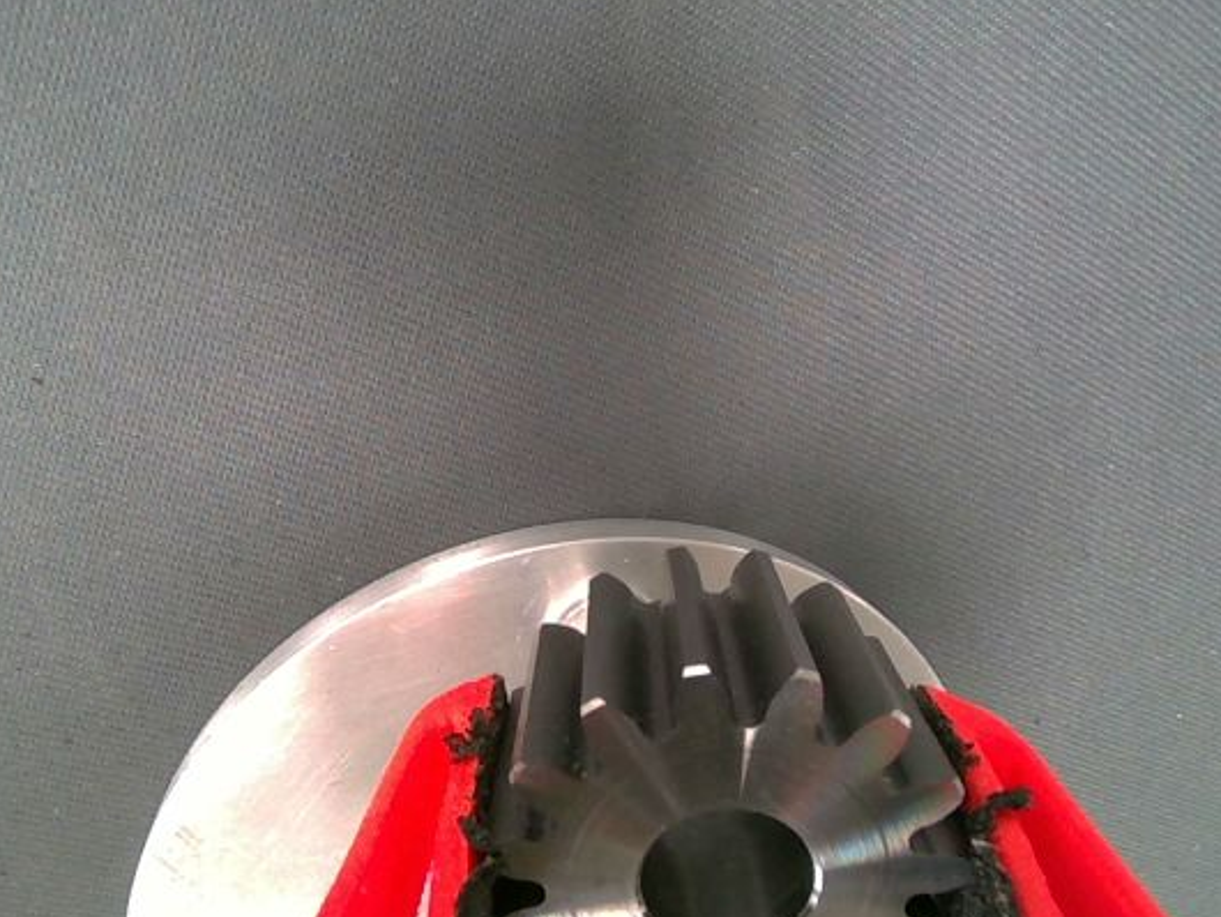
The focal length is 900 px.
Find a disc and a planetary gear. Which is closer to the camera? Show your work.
Disc: pixel (319, 743), depth ~ 11.7 cm
Planetary gear: pixel (726, 825), depth ~ 7.7 cm
Depths: 7.7 < 11.7
Closer: planetary gear
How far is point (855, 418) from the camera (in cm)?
12.5
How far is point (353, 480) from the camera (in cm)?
11.4
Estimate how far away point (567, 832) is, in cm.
7.5
